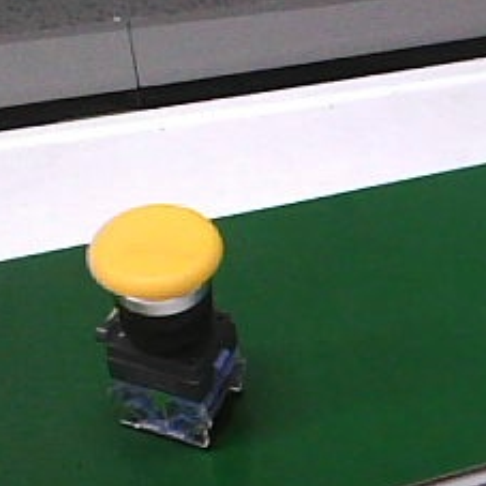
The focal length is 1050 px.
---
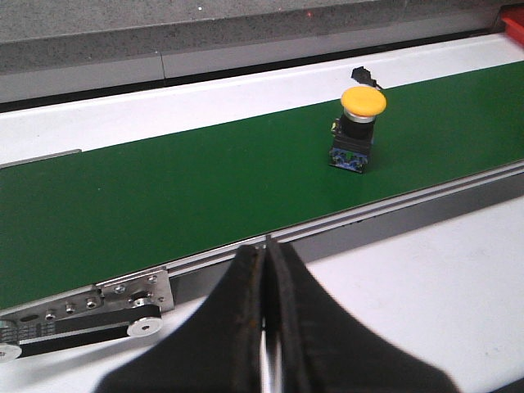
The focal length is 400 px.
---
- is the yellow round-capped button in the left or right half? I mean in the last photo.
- Right.
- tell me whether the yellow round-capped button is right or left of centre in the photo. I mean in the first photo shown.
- Left.
